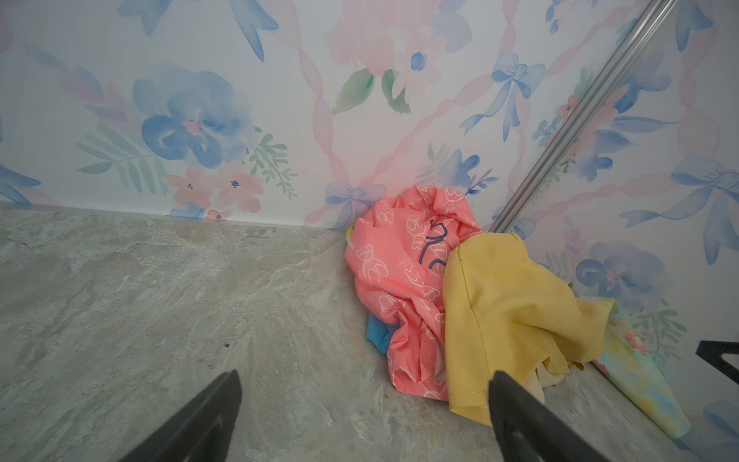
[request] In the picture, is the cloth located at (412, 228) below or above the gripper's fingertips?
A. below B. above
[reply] B
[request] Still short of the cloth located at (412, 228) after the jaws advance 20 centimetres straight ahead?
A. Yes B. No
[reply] A
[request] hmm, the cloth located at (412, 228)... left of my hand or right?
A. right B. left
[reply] A
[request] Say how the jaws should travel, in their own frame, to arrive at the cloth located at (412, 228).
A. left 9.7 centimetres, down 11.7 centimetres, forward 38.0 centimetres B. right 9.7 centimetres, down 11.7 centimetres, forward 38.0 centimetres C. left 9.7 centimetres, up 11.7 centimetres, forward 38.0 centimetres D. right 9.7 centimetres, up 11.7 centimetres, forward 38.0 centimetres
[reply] B
